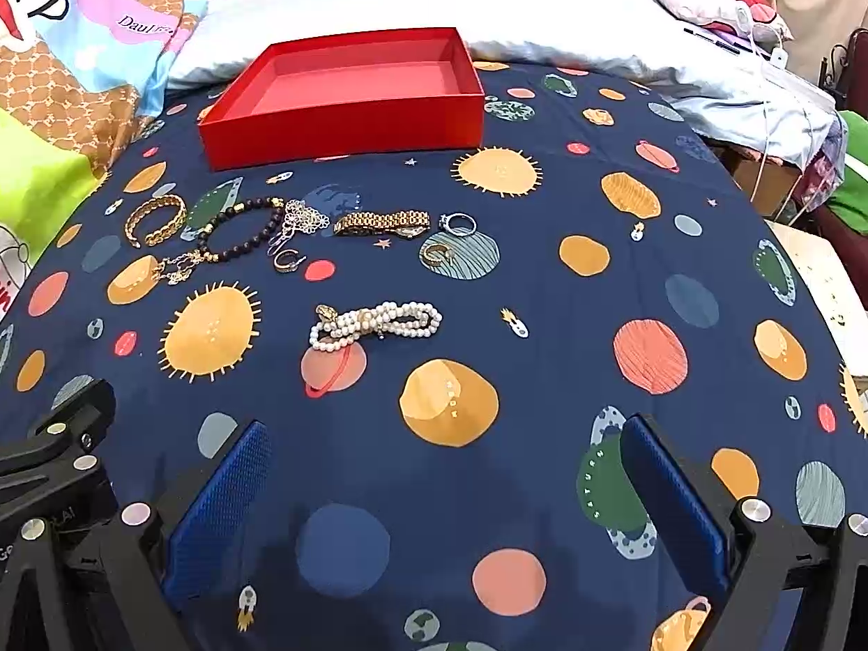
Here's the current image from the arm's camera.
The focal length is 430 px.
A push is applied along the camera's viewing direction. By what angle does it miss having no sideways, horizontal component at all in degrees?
36
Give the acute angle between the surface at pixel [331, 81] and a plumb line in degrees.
88
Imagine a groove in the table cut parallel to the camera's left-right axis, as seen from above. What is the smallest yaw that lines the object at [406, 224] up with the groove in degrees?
3
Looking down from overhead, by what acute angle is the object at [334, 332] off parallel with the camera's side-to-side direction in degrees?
3
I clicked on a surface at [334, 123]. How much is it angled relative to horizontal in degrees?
89
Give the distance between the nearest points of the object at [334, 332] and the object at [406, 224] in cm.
6.5
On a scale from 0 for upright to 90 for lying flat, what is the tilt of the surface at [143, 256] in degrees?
90
